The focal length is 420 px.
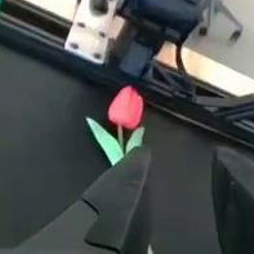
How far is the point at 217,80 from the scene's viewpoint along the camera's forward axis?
0.636 m

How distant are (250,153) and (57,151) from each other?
0.877ft

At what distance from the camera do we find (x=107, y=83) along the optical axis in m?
0.510

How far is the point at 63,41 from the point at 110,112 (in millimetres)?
120

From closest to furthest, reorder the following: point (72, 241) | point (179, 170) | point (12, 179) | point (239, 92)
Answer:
point (72, 241) → point (12, 179) → point (179, 170) → point (239, 92)

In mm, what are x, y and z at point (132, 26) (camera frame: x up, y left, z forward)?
(118, -6, 483)

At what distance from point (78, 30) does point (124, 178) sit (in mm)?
474

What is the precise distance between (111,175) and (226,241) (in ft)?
0.101

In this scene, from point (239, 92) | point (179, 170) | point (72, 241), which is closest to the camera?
point (72, 241)

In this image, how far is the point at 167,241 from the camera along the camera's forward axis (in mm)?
387

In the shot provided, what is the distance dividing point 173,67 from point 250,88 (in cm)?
17.1

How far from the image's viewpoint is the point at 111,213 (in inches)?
2.77

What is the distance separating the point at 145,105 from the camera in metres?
0.520

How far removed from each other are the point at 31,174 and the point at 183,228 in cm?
15.2

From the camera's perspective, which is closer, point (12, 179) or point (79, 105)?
point (12, 179)

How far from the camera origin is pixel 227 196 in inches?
3.64

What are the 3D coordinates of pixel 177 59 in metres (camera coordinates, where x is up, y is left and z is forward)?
(0.088, -0.066, 0.540)

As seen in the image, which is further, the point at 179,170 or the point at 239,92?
the point at 239,92

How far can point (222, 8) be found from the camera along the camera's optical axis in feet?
10.842

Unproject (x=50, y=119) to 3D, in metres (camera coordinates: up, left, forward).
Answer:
(0.008, 0.077, 0.433)

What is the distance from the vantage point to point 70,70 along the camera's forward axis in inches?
19.84

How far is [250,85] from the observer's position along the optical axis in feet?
2.216

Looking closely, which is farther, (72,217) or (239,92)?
(239,92)
